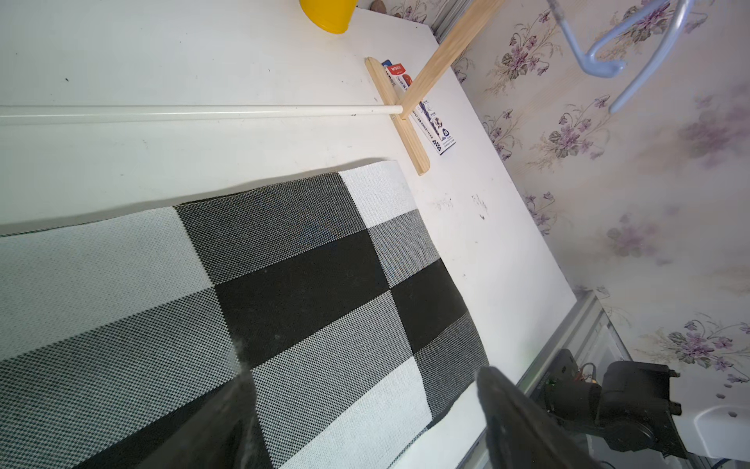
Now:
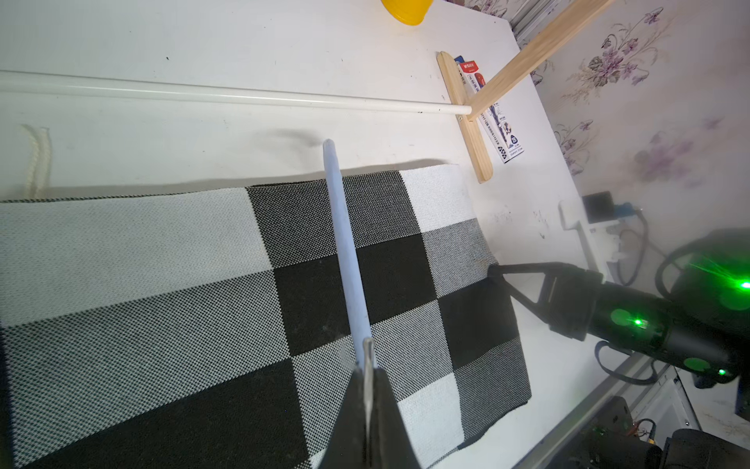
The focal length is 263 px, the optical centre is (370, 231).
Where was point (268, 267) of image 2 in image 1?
[209, 285]
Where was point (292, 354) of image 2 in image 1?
[244, 369]
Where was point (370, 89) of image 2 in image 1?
[302, 96]
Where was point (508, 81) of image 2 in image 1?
[429, 78]
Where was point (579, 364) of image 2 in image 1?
[527, 325]
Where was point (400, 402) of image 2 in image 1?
[364, 395]
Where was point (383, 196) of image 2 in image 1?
[324, 198]
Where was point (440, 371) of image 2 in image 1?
[400, 357]
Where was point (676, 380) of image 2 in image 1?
[609, 325]
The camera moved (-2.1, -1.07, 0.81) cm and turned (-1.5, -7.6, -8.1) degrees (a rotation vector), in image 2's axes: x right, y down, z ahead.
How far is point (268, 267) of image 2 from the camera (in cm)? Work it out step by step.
Match in image 1: (209, 285)
Lens distortion: small
With the camera's turn undone = (209, 285) rotated by (1.5, 7.6, 8.1) degrees = (249, 255)
Disparity in x = 249 - 268 = -19 px
Pixels from centre = 249 - 370 = -121 px
Depth = (focal length * move right - pixels from centre * move ahead) / disparity = (263 * (-2.1) - (-121) * 0.81) / (-19) = (-552.3 - (-98.01)) / (-19) = -454.29 / (-19) = 23.9 cm
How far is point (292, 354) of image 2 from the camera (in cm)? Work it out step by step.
Match in image 1: (244, 369)
Lens distortion: small, but non-square pixels can throw off triangulation
Depth by eye ≈ 22.6 cm
